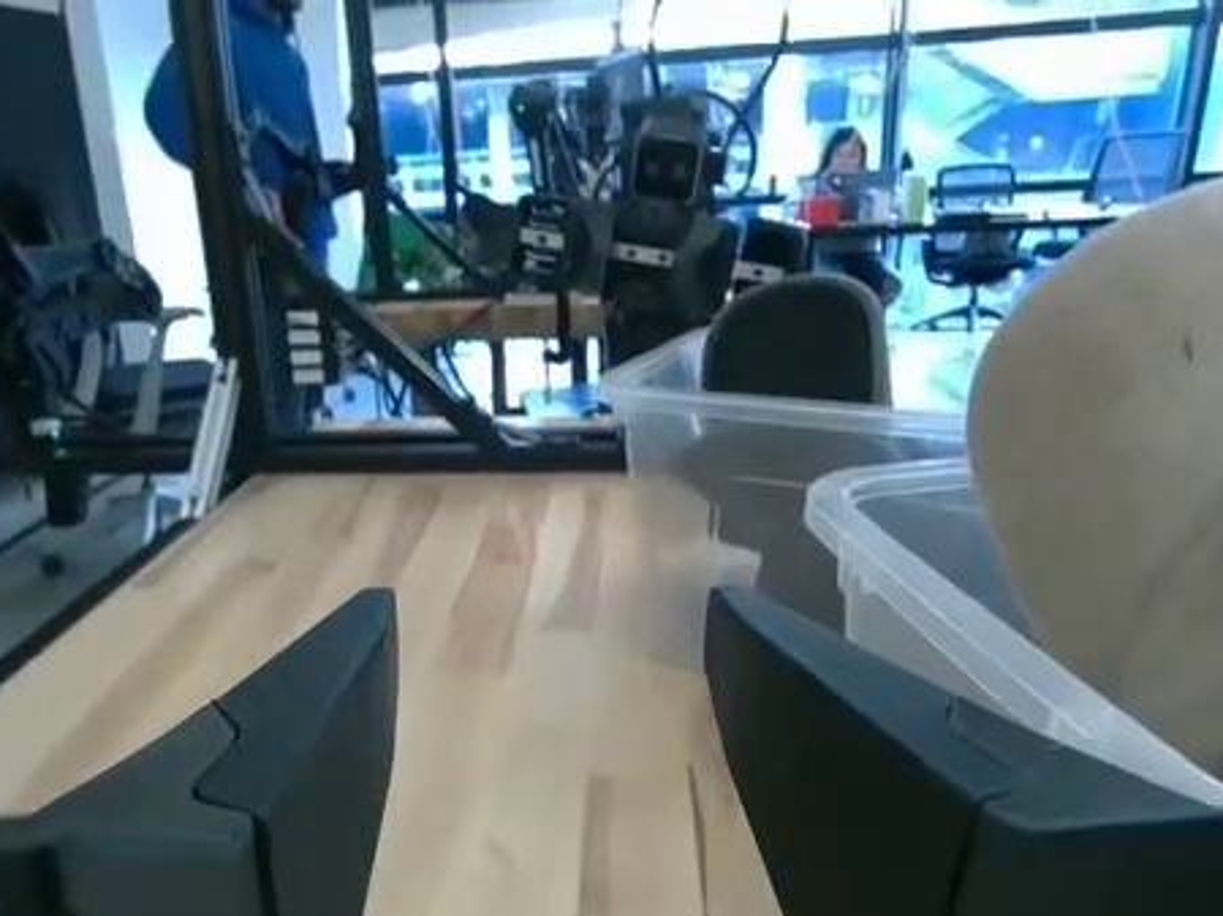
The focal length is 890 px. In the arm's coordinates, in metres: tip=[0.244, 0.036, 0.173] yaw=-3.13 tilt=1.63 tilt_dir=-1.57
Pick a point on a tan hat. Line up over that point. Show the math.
Tan hat: at (1161, 409)
Going straight down, the gripper lands: below the image
Offset right in the image ≈ 0.163 m
Offset up in the image ≈ 0.122 m
Image right, in the arm's axes = (cos(yaw), sin(yaw)) = (cos(-3.13), sin(-3.13)) = (-1.000, -0.012)
Image up, in the arm's axes = (-sin(yaw), cos(yaw)) = (0.012, -1.000)
Move = offset right × image right + offset up × image up = 0.163 × (-1.000, -0.012) + 0.122 × (0.012, -1.000) = (-0.162, -0.124) m
Goal = tip + move = (0.244, 0.036) + (-0.162, -0.124) = (0.082, -0.088) m
Distance to move = √((-0.162)² + (-0.124)²) = 0.204 m
Lined up before the move (within 0.02 m)? 0.204 ≥ 0.02, so no
